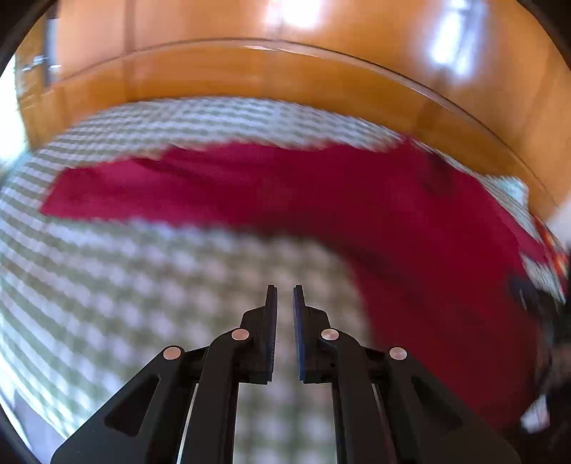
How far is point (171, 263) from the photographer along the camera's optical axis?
192 mm

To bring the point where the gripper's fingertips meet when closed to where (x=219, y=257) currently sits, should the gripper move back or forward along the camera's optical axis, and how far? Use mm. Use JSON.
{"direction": "forward", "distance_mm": 73}

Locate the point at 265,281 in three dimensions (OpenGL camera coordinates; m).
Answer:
(-0.020, -0.038, -0.195)

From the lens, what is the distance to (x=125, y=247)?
189mm

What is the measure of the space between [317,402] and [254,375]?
111 mm

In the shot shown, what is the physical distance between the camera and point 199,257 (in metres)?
0.200

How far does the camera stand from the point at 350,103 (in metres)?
0.433

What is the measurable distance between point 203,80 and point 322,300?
53.4 cm

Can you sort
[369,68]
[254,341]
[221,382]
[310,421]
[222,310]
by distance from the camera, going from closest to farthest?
[221,382] < [254,341] < [310,421] < [222,310] < [369,68]

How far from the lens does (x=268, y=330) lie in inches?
3.22

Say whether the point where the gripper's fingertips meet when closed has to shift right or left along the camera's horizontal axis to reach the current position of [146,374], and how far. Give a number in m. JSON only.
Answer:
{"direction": "left", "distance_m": 0.044}

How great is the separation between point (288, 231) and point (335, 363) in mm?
170

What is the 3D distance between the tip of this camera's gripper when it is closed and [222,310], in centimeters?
7.3

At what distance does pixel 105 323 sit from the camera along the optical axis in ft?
0.465

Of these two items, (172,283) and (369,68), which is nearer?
(172,283)

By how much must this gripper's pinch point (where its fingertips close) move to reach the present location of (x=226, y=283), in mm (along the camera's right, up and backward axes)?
(-54, -5, -59)

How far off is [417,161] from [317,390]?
35.6 cm

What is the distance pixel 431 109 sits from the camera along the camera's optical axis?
392mm

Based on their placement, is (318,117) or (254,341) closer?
(254,341)

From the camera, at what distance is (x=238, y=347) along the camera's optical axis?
0.068 meters

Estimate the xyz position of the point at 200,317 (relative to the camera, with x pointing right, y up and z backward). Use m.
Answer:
(-0.072, -0.066, -0.166)

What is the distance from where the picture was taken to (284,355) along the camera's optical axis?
15.5cm

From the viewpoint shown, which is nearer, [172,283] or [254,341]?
[254,341]

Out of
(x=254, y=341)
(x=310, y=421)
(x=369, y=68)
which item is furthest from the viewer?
(x=369, y=68)

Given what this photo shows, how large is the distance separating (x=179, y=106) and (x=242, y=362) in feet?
1.578

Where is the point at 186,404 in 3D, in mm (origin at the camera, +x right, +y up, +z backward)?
(-31, -51, -49)

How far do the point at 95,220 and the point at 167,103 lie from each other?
0.334m
